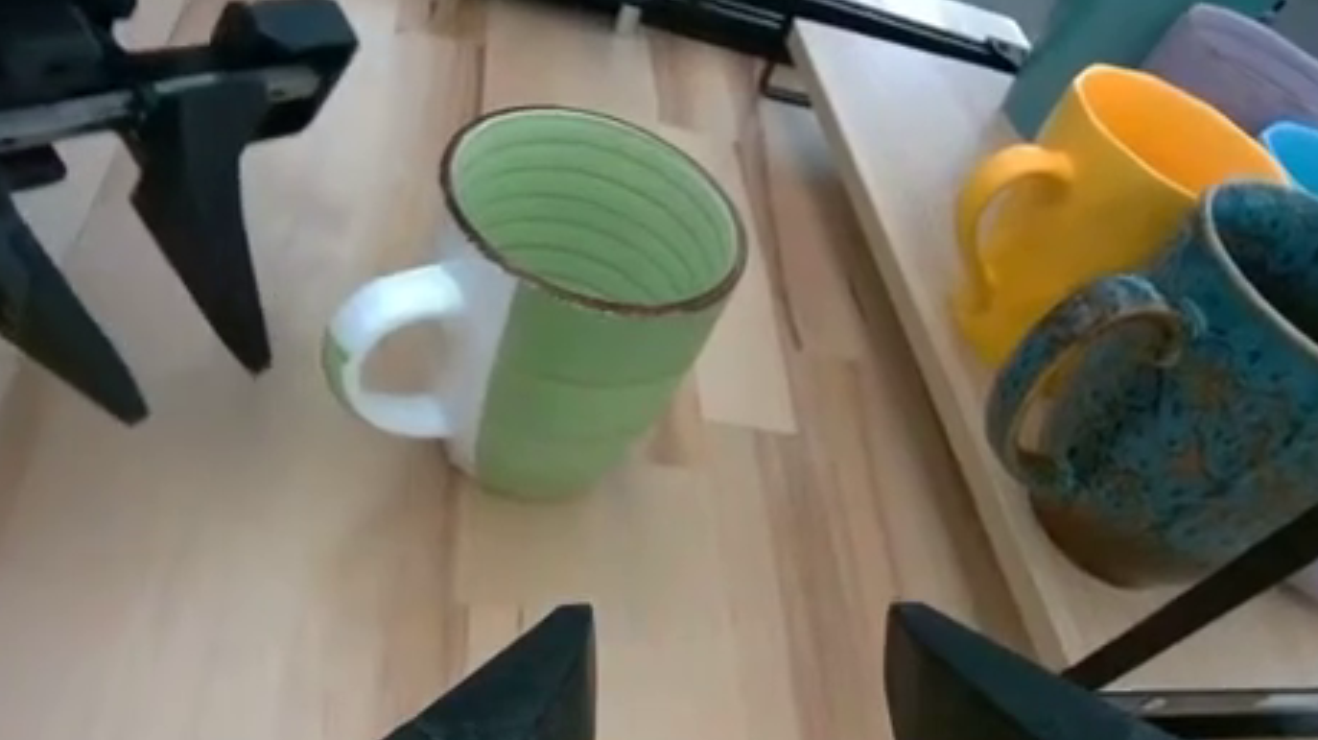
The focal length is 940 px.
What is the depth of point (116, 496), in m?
0.275
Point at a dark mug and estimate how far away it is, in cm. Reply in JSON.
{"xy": [1230, 372], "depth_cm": 24.6}
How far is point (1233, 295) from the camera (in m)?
0.240
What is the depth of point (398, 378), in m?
0.337
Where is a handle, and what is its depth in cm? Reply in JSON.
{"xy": [412, 298], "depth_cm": 24.6}
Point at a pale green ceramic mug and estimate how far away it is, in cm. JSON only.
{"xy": [623, 211], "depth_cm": 29.5}
